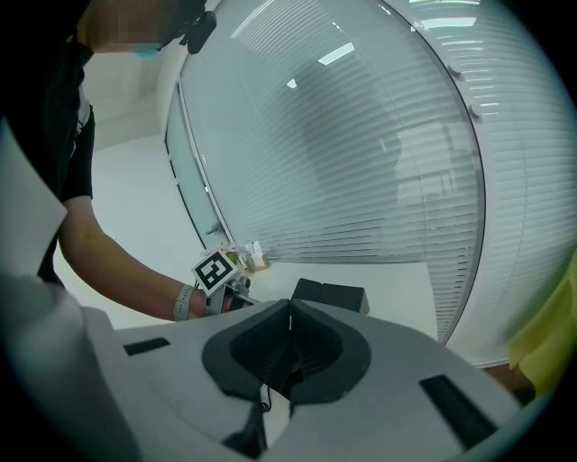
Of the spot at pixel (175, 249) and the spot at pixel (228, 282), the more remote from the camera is the spot at pixel (175, 249).
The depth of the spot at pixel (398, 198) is 10.9 inches.
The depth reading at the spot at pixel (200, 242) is 57.3 inches.
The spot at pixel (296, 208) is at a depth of 18.6 inches.
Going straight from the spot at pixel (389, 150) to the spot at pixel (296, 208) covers 12.9 inches.
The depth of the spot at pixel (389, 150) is 9.6 inches.
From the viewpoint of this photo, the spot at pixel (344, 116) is 10.4 inches away.
